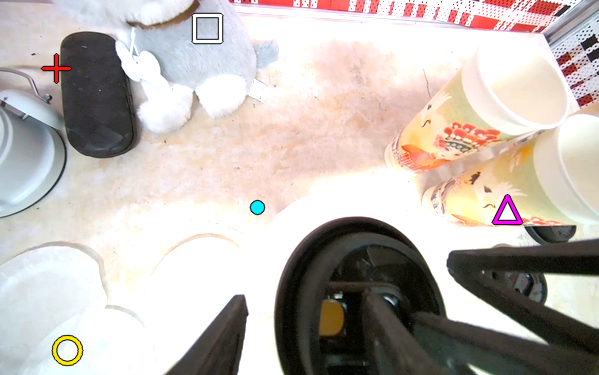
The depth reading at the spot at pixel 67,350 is 0.21 m.
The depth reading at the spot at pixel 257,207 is 0.28 m.
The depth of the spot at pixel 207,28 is 0.21 m.
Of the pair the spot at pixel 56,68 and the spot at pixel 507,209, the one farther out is the spot at pixel 56,68.
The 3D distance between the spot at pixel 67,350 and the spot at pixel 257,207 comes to 0.23 m.
